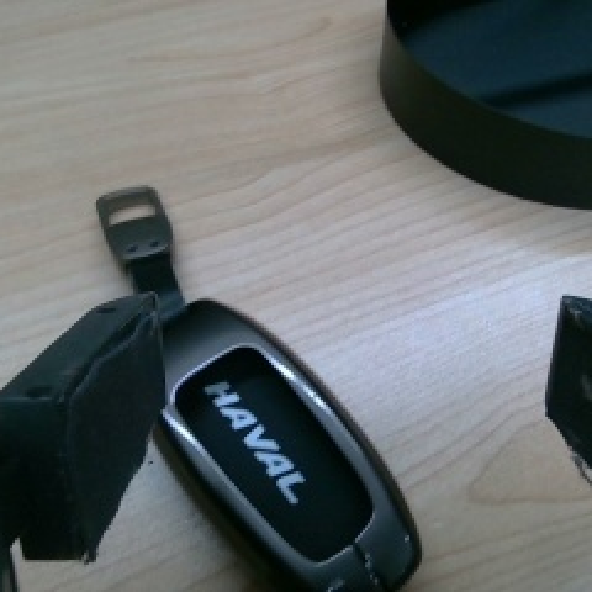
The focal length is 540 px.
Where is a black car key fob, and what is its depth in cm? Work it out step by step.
Location: (275, 460)
Edge pixels: (170, 458), (292, 357)
Size in the image = √((292 − 170)² + (458 − 357)²) = 158 px
Real size ≈ 3.7 cm
Depth = focal length × real size / size in the image = 540 × 3.7 / 158 = 12.6 cm
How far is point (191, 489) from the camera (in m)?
0.124
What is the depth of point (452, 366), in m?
0.154
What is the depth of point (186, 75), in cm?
23.8
